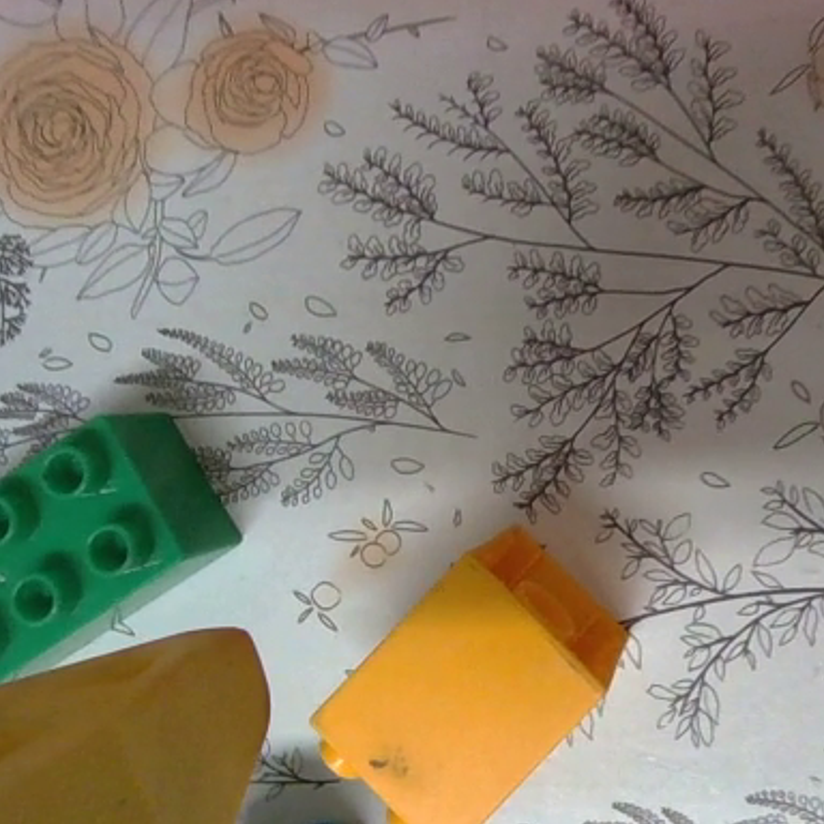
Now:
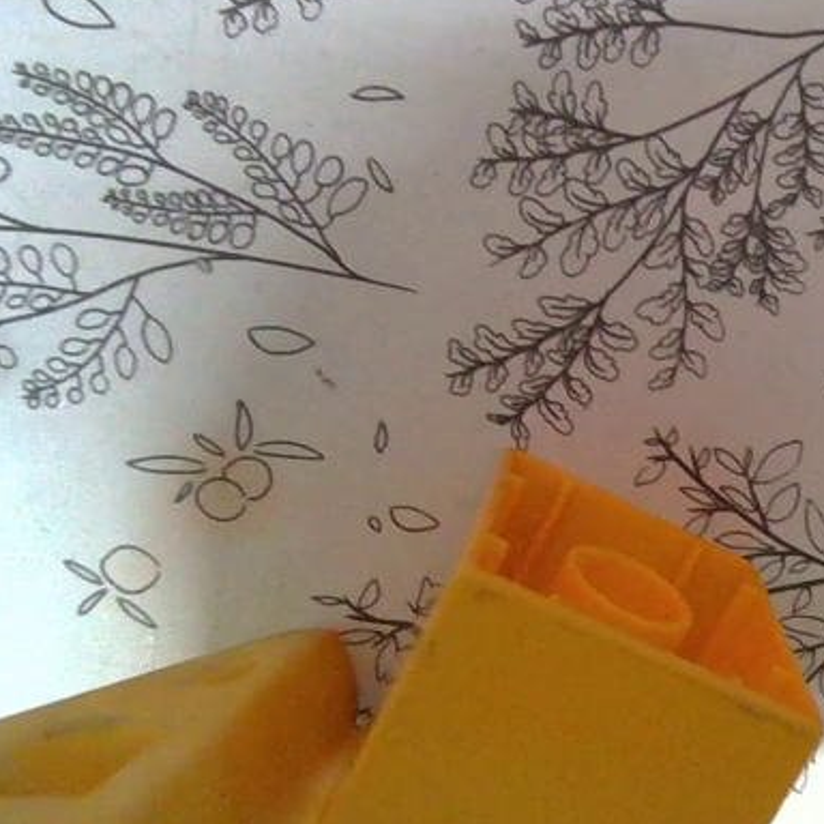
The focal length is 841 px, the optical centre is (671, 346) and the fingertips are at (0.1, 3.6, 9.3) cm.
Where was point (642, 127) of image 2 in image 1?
[590, 345]
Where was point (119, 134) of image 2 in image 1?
[335, 365]
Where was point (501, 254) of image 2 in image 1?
[519, 415]
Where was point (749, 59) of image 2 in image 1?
[644, 306]
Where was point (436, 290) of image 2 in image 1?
[486, 436]
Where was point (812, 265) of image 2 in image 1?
[687, 412]
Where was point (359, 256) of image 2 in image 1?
[447, 419]
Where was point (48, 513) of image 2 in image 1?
[288, 565]
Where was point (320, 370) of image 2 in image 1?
[427, 481]
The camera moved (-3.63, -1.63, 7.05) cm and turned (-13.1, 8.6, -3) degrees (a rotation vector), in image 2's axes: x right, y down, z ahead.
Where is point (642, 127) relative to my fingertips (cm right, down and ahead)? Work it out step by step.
Match in image 1: (590, 345)
Lens distortion: small
With the camera's turn undone = (590, 345) rotated by (13.1, -8.6, 3) degrees = (460, 138)
Parallax in x = 460 - 642 = -182 px
Pixels from centre = 460 - 671 = -211 px
Depth = (focal length * move right - pixels from centre * move ahead) / parallax = (841 * (-3.63) - (-211) * 7.05) / (-182) = (-3052.83 - (-1487.55)) / (-182) = -1565.28 / (-182) = 8.6 cm
Right of the camera = (x - centre x) * depth / focal length = (642 - 671) * 8.6 / 841 = -0.3 cm
Down from the camera = (y - centre y) * depth / focal length = (127 - 346) * 8.6 / 841 = -2.2 cm
From the fingertips = (right, down, depth) - fingertips = (-0.3, -2.2, 8.6) - (0.1, 3.6, 9.3) = (-0.4, -5.8, -0.7) cm
Between the fingers? no
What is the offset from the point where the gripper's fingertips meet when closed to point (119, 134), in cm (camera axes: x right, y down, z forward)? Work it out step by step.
Match in image 1: (335, 365)
Lens distortion: too large to triangulate
Depth: about 8.3 cm
Right of the camera = (x - centre x) * depth / focal length = (119 - 671) * 8.3 / 841 = -5.4 cm
Down from the camera = (y - centre y) * depth / focal length = (134 - 346) * 8.3 / 841 = -2.1 cm
From the fingertips = (right, down, depth) - fingertips = (-5.4, -2.1, 8.3) - (0.1, 3.6, 9.3) = (-5.5, -5.7, -1.0) cm
Between the fingers? no
